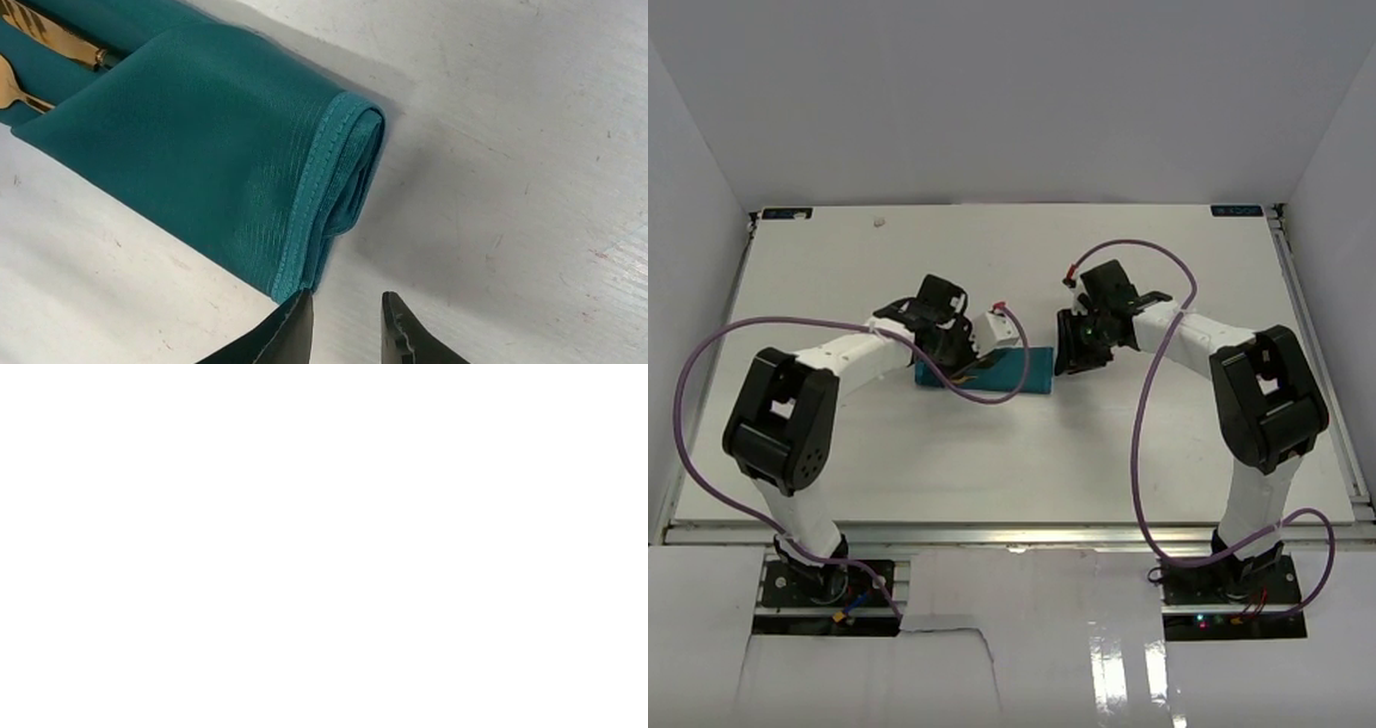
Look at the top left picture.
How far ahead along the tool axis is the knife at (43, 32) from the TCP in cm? 8 cm.
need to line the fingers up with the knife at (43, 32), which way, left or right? Left.
